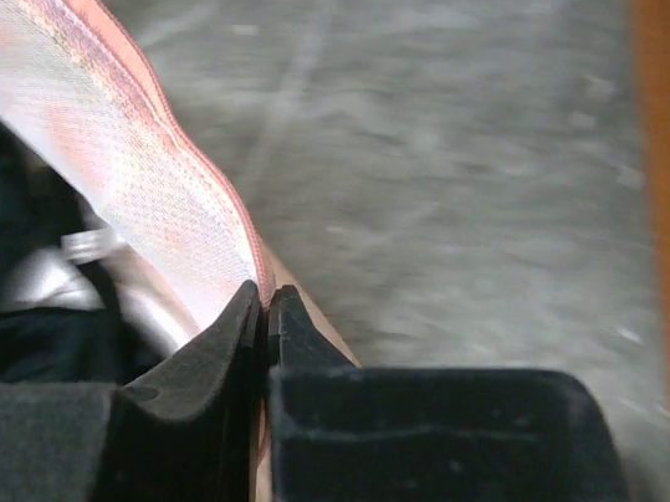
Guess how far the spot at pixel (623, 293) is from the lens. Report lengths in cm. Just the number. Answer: 24.2
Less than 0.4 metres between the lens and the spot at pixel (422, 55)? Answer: yes
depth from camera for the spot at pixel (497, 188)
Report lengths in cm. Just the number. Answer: 24.8
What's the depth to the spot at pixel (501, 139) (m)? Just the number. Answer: 0.248
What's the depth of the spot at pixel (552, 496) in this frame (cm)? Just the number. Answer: 3.1
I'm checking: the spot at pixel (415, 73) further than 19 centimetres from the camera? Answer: yes
